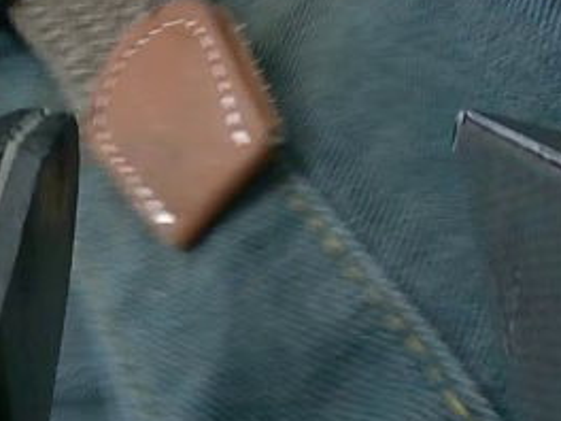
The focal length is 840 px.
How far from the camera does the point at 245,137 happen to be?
0.134 m

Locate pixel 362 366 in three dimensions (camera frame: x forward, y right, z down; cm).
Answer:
(11.9, 1.1, 2.1)

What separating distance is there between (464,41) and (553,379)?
65 millimetres

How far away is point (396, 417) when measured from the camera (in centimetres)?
11.4

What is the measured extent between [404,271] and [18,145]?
6.5cm

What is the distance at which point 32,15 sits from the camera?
16.8cm

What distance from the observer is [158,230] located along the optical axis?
5.62 inches

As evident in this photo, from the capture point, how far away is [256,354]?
12.7 centimetres

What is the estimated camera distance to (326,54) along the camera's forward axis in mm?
144

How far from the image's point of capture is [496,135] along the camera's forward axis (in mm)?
96

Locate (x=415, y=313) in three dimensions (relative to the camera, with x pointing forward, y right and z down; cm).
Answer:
(12.0, 1.8, 1.4)

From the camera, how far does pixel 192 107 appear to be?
14.1 centimetres

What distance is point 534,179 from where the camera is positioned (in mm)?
86

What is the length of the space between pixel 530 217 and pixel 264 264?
5.4 centimetres

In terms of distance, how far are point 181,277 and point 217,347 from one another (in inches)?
0.64

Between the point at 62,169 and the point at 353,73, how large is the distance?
6.5 cm

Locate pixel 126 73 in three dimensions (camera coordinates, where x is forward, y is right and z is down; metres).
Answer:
(0.151, -0.029, -0.025)
